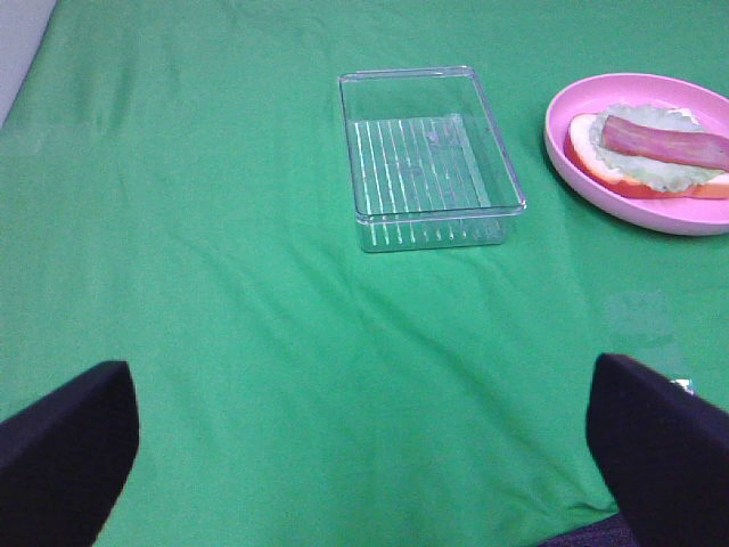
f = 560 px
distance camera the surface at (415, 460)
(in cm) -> roughly 35.4 cm
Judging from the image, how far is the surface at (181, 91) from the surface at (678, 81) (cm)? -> roughly 50.6 cm
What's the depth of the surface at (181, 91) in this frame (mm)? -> roughly 592 mm
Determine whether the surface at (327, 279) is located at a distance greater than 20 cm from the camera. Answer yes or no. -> yes
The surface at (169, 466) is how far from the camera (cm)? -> roughly 34.9 cm
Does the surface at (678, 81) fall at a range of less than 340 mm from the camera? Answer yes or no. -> no
